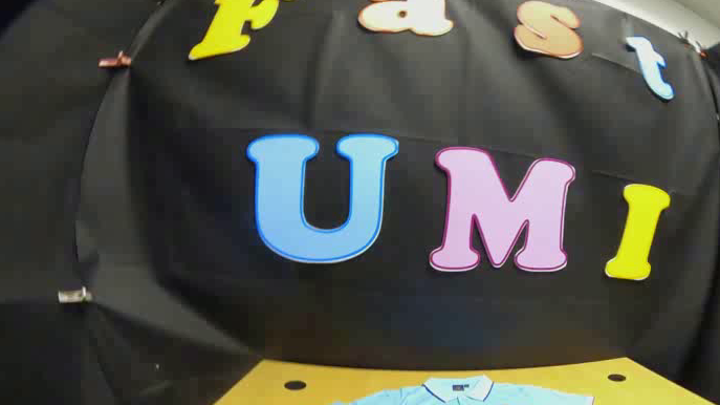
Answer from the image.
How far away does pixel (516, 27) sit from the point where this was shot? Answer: 71.9 centimeters
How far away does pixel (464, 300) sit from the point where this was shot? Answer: 72.2 centimeters
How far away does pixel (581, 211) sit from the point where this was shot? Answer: 69.6 centimeters
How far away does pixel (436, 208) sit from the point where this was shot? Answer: 72.0 centimeters
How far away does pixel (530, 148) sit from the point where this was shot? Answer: 71.2 centimeters
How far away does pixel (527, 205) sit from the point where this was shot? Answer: 70.4 centimeters
